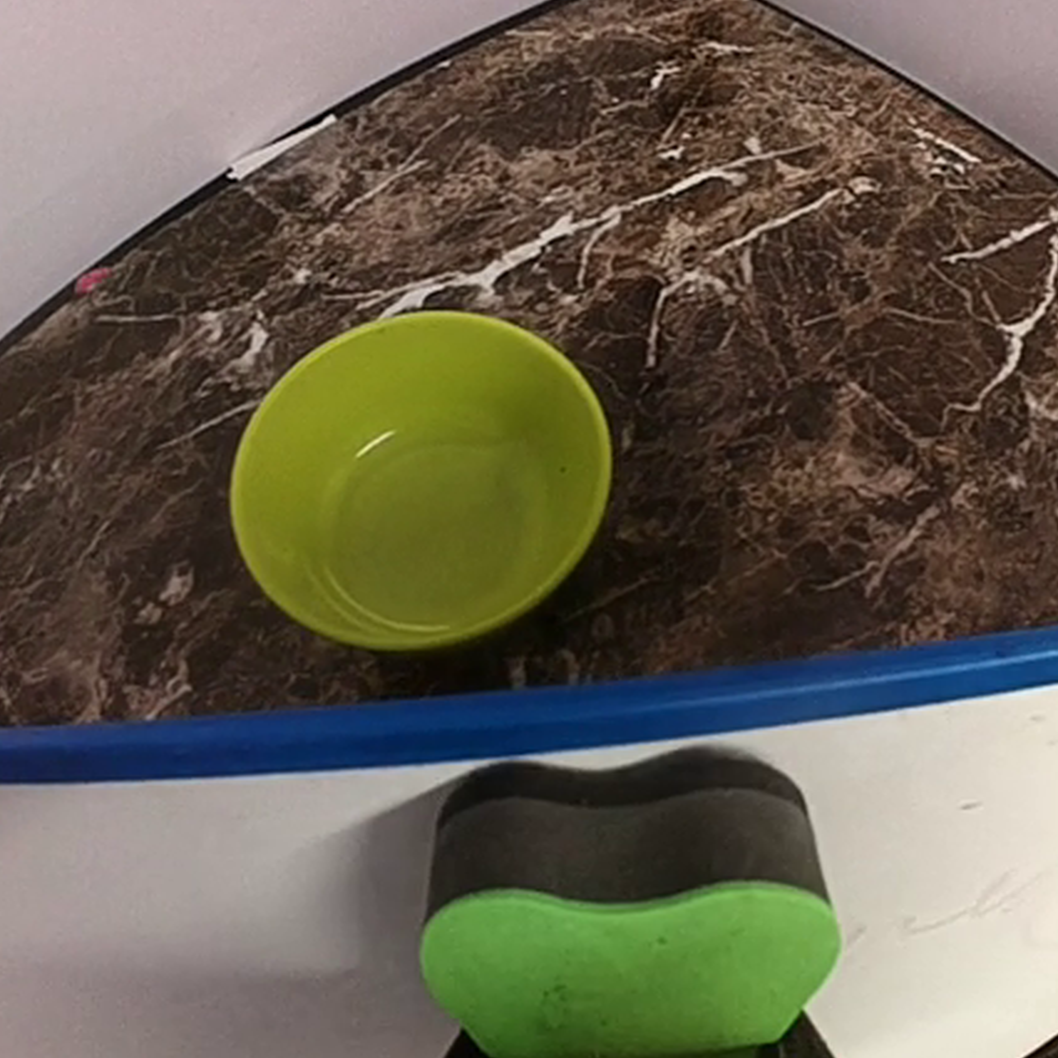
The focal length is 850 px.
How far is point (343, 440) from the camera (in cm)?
27.4
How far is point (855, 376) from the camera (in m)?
0.324
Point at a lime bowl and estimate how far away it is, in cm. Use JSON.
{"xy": [420, 478], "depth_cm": 28.6}
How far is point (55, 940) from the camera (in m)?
0.096
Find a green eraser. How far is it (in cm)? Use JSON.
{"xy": [629, 942], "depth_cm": 6.9}
